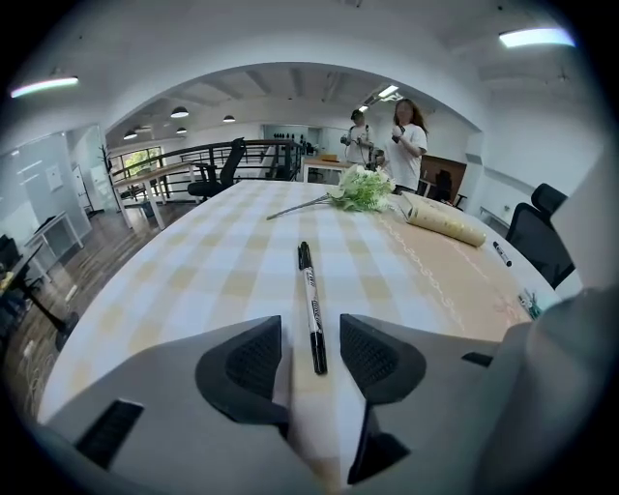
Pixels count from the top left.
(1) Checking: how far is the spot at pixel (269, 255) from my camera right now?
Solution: Its depth is about 19.4 centimetres.
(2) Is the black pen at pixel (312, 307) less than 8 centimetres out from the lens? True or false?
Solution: False
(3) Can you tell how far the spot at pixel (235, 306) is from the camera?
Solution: About 12.9 centimetres from the camera.
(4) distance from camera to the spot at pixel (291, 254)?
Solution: It's 19.9 centimetres away.
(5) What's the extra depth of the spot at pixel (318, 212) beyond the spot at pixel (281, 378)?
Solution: It's 23.6 centimetres farther away.
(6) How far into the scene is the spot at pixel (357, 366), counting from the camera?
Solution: Its depth is about 7.5 centimetres.
